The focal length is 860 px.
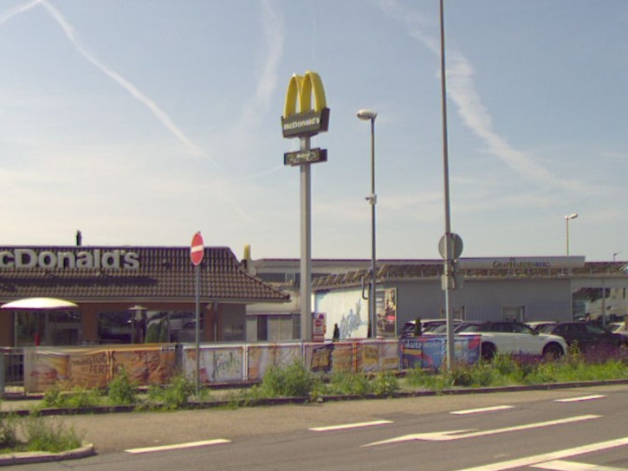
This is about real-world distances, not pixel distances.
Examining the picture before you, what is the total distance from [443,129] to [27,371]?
10.3m

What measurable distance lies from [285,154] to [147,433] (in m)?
35.0

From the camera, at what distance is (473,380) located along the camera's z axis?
58.9 feet

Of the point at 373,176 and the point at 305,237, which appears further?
the point at 305,237

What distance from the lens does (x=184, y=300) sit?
1092 inches

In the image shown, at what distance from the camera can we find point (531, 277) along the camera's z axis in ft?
141

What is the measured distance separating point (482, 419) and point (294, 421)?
2.74 meters

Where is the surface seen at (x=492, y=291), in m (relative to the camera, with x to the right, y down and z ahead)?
(8.66, 2.65, 42.63)

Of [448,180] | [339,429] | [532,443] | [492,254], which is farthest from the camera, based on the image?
[492,254]

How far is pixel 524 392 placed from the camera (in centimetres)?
1704

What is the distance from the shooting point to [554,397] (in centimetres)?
1579

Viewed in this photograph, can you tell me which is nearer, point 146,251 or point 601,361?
point 601,361

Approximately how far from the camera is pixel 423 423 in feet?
39.6

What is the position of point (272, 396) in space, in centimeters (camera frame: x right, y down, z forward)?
(-77, 286, 1563)

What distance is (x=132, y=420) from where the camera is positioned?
1297 cm

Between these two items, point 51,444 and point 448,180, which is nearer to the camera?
point 51,444

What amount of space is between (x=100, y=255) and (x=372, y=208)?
359 inches

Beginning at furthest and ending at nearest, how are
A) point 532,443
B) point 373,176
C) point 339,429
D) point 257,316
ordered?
1. point 257,316
2. point 373,176
3. point 339,429
4. point 532,443

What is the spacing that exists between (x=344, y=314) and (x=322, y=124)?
11775 millimetres

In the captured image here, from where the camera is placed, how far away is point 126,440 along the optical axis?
10617 mm

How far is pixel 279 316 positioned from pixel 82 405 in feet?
151

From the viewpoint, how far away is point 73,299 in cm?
2696

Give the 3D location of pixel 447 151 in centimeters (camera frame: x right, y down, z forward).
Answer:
(286, -173, 1901)
